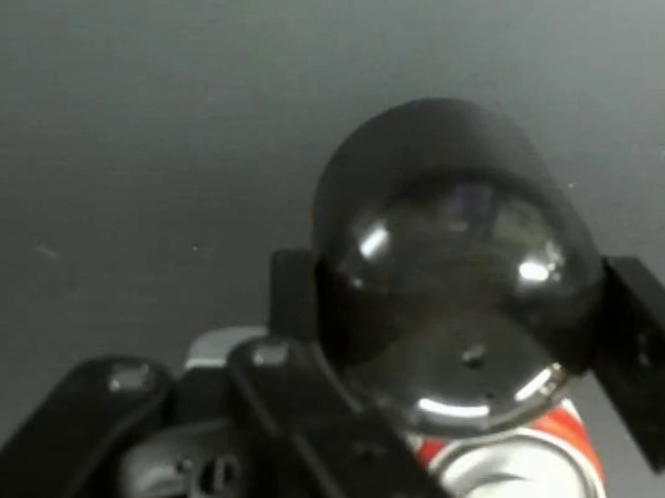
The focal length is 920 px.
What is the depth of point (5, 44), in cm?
36.4
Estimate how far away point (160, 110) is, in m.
0.368
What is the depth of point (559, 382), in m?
0.155
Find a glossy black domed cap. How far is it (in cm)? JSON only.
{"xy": [457, 259], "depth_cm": 14.8}
